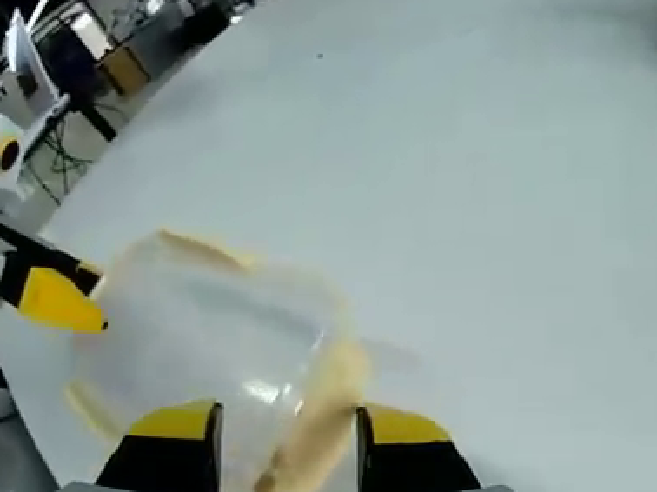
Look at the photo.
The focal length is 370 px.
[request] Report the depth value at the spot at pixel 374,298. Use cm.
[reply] 21.6
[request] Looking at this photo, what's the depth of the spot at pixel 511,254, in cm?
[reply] 19.6
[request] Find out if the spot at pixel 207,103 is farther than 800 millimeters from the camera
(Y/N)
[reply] N
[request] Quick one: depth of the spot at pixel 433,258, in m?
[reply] 0.216
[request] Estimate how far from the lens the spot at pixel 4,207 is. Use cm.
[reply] 19.0
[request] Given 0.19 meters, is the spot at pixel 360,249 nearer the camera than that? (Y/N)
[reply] N
